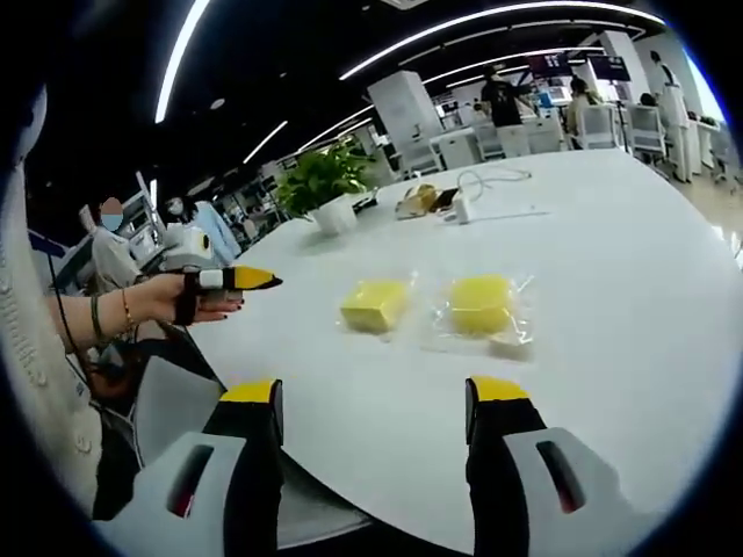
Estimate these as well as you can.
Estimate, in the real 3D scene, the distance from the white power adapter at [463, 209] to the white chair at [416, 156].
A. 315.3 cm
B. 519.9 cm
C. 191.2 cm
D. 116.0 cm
A
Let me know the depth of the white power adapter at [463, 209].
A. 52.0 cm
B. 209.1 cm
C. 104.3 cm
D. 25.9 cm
A
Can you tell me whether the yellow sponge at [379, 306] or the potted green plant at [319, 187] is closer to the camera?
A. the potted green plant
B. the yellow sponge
B
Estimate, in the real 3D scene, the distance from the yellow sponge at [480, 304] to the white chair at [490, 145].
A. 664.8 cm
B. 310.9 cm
B
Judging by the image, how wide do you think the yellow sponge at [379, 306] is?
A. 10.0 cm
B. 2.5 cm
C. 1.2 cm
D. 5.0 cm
A
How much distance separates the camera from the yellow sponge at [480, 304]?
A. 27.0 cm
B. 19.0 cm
A
